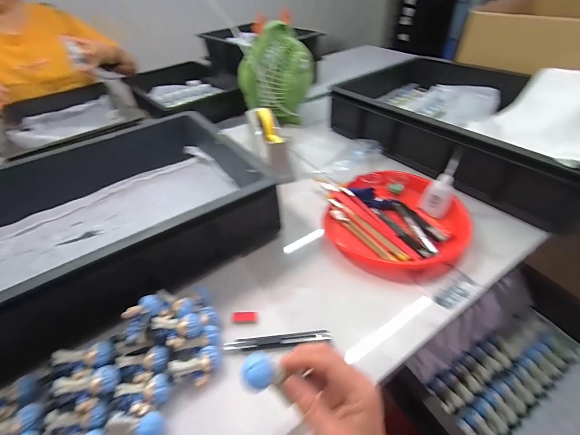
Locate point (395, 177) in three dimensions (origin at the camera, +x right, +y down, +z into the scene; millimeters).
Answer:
(216, -82, 567)

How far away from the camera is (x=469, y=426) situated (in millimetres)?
480

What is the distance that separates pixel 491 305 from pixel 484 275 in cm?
21.1

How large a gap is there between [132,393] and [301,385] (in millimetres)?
213

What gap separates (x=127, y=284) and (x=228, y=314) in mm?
154

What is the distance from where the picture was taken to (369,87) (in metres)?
0.999

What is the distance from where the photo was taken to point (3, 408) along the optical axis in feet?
1.038

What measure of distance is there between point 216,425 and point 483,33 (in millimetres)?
1095

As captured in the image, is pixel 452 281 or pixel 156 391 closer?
pixel 156 391

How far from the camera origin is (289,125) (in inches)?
33.66

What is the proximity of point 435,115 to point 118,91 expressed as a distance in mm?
1024

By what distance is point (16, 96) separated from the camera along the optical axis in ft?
2.840

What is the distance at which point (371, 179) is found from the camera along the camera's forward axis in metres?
0.572

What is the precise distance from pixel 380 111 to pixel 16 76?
3.669ft

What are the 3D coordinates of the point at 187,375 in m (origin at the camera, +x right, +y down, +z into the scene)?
(-0.126, 0.193, 0.340)

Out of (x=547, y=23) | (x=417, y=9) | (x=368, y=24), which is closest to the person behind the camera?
(x=547, y=23)

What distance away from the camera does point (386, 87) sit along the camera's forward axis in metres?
1.006

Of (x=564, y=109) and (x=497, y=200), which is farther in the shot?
(x=564, y=109)

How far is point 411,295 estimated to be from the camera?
1.354 ft

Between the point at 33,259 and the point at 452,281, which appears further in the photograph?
the point at 33,259

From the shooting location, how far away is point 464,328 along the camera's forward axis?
0.547 meters

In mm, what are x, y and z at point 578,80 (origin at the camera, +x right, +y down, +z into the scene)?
(607, -287, 584)

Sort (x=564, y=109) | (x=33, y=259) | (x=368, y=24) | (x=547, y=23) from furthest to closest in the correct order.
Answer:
(x=368, y=24), (x=547, y=23), (x=564, y=109), (x=33, y=259)
